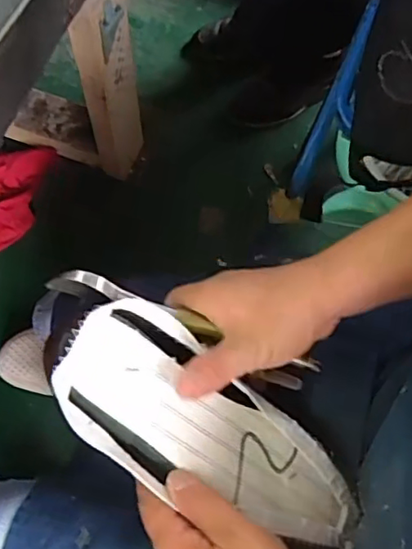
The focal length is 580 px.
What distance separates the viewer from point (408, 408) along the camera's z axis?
0.386m

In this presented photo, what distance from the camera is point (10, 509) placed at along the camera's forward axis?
445 millimetres

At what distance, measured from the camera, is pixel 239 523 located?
0.335 meters

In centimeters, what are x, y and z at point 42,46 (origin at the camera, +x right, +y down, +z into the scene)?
(-12.6, -17.5, 44.0)

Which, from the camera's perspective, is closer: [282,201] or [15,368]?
[282,201]

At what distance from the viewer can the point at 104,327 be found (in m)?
0.379

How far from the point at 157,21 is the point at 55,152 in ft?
1.485

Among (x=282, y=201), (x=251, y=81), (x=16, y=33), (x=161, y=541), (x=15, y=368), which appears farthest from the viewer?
(x=251, y=81)

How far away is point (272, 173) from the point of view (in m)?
1.173

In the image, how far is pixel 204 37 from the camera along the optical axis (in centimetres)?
127.4

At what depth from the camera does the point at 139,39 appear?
1.329 metres

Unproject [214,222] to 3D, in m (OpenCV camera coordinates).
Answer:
(0.016, -0.107, 1.200)

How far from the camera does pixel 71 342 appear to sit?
0.369 metres

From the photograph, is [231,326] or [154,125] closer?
[231,326]

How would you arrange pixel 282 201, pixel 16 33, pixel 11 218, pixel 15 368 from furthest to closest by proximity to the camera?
pixel 11 218, pixel 15 368, pixel 282 201, pixel 16 33

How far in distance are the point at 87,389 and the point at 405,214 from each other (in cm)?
22.8

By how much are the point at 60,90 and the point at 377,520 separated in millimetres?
1134

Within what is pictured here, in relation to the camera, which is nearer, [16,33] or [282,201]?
[16,33]

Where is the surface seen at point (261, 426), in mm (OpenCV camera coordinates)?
(37, 103, 402)

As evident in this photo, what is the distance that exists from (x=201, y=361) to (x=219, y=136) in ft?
2.937

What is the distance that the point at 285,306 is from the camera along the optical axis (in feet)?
1.202

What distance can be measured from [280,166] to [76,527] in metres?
0.882

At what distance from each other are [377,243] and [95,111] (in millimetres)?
688
